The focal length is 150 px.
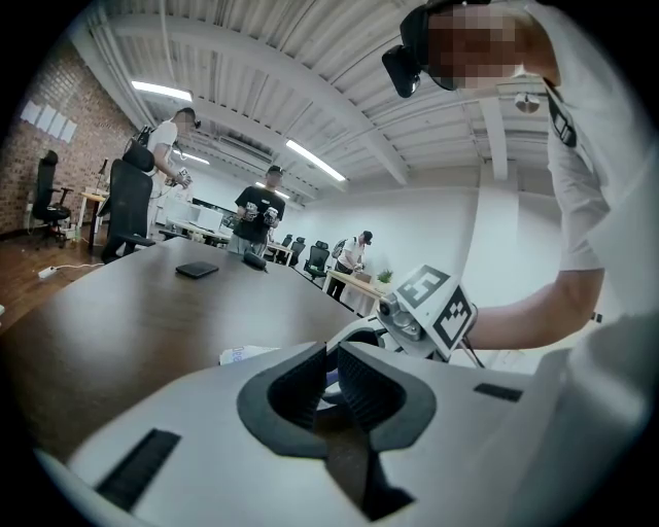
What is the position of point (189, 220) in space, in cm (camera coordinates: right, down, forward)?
(-183.1, -56.5, 157.2)

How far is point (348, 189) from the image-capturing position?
3762 mm

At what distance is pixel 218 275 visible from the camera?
0.464 m

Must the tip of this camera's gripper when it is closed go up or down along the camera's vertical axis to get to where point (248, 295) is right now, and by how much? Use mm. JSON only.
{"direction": "down", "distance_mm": 41}

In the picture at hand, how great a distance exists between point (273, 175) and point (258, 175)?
4482 millimetres

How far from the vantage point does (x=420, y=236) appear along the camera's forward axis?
2261 millimetres

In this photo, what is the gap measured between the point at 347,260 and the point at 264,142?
292.1cm

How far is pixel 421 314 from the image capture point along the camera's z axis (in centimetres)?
13.6

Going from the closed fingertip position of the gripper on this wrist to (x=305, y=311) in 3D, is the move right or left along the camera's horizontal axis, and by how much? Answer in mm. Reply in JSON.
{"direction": "left", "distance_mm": 92}

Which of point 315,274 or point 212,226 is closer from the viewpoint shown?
point 212,226

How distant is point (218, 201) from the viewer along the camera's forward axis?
4544 millimetres

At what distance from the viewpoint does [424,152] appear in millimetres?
1952

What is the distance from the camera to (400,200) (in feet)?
8.640

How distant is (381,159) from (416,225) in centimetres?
122.0

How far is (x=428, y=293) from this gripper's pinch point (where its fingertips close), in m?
0.104

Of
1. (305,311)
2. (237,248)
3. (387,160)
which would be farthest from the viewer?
(387,160)

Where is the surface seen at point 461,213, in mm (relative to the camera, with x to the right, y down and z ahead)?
(1885, -734, 1804)

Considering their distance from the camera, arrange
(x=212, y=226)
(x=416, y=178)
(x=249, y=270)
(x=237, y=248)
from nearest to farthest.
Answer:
1. (x=249, y=270)
2. (x=237, y=248)
3. (x=212, y=226)
4. (x=416, y=178)

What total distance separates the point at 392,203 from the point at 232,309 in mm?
3070

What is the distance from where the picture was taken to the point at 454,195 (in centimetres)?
189.7

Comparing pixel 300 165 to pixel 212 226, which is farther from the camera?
pixel 300 165

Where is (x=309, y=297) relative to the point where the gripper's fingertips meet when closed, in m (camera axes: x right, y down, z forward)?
(-0.099, 0.088, 0.529)

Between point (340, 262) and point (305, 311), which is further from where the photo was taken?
point (340, 262)

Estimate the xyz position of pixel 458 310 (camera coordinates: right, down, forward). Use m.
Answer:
(0.131, 0.048, 0.131)

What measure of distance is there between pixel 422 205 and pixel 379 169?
4.164 feet

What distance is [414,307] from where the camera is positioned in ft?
0.491

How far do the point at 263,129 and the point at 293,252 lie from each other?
3.004 metres
